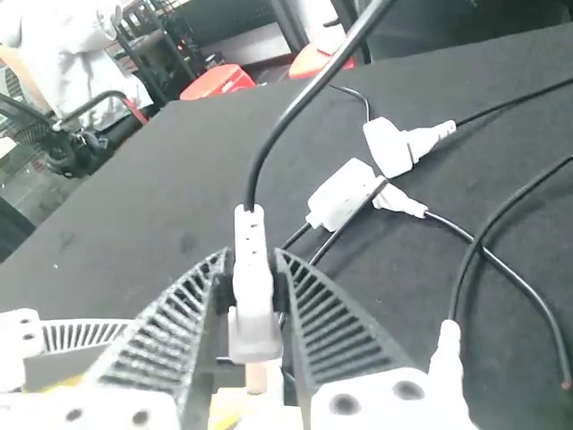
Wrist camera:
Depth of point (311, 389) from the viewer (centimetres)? approximately 8.2 centimeters
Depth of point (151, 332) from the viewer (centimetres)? approximately 9.2 centimeters
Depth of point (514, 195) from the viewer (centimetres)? approximately 23.5 centimeters
